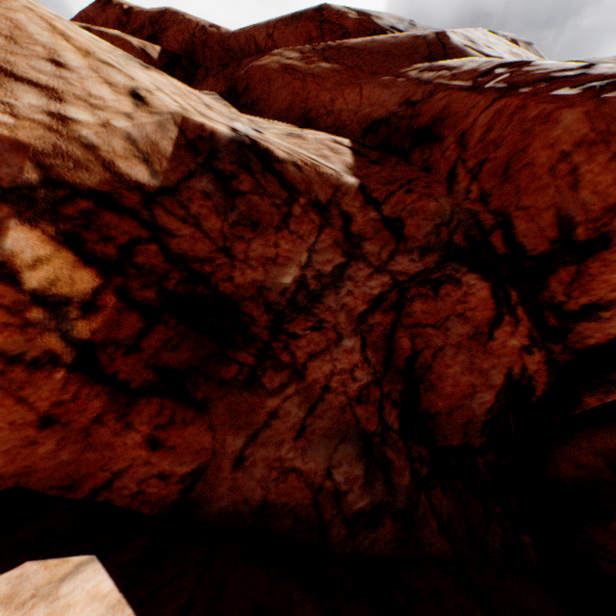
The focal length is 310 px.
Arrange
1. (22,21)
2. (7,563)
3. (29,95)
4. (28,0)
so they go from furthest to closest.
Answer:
(28,0), (22,21), (29,95), (7,563)

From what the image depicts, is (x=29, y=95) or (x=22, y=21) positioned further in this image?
(x=22, y=21)

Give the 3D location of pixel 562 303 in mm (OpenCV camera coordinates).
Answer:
(4268, -73, 5164)

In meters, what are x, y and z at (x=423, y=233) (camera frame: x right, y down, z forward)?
(2.09, -1.36, 5.60)

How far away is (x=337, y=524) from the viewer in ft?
14.0

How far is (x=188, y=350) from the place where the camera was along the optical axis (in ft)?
15.3

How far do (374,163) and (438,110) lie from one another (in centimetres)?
195

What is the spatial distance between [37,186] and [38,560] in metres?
3.72

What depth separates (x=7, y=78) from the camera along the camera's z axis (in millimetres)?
3324

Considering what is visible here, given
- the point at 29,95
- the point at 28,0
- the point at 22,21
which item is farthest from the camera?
the point at 28,0

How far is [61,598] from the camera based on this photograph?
9.07 ft

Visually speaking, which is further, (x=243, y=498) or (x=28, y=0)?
(x=28, y=0)

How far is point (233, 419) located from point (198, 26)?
57.9 feet

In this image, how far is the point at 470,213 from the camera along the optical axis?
5422mm

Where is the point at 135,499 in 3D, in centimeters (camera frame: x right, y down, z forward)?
(-221, 244, 394)

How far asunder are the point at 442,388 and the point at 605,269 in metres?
3.05

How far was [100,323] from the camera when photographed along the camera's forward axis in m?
3.59

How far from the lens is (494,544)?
17.2ft

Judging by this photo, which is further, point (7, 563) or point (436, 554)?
point (436, 554)

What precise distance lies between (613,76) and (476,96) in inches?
76.7

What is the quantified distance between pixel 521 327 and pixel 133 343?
606 centimetres

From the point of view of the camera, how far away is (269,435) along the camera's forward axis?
14.1 feet

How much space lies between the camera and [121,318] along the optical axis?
12.4ft
